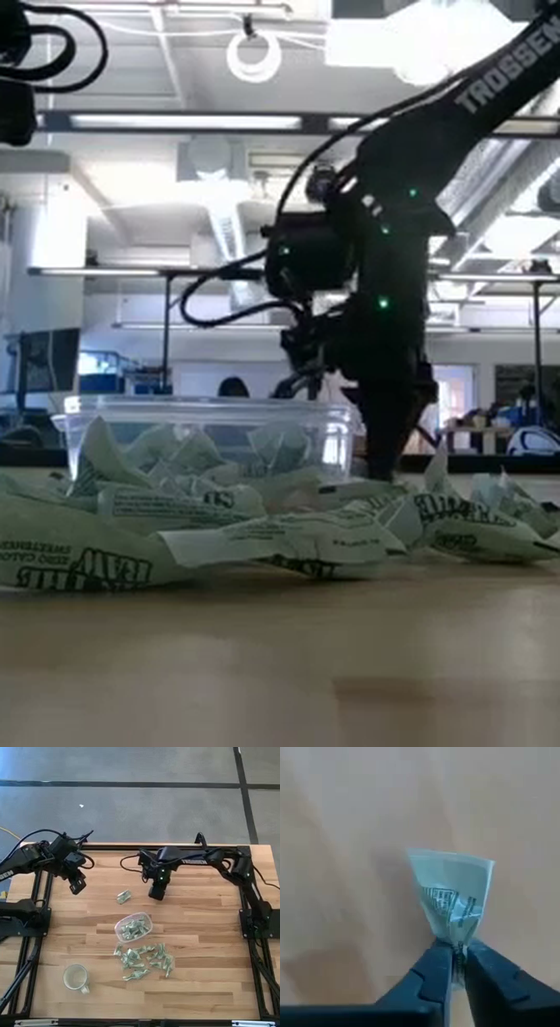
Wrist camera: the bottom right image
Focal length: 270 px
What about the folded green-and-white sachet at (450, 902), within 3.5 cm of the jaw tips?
yep
